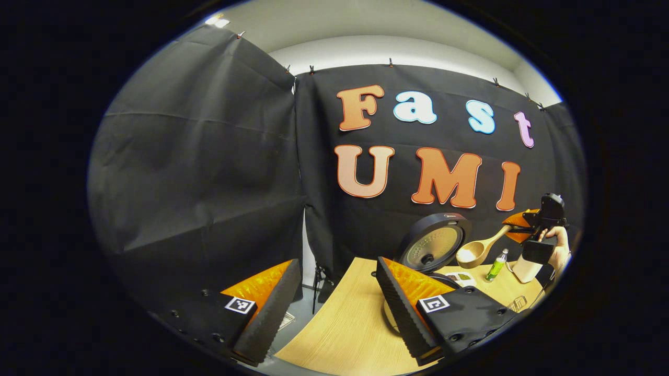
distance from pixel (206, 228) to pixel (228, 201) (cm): 15.0
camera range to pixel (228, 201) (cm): 51.8
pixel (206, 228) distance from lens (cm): 40.4
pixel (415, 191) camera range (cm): 78.2
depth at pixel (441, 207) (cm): 73.1
